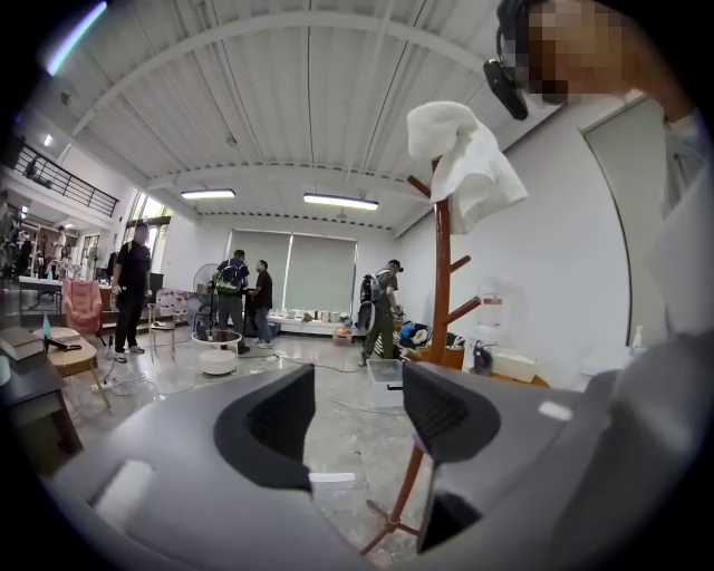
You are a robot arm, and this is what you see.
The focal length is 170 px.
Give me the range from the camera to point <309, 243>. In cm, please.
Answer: Maybe 408.4 cm.
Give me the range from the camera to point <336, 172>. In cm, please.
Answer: Maybe 219.8 cm.
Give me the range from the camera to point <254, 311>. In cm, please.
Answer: Maybe 274.3 cm.
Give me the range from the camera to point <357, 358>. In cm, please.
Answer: Maybe 266.9 cm.
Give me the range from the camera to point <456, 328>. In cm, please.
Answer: Maybe 203.9 cm.
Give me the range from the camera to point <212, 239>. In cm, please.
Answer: Maybe 349.8 cm.
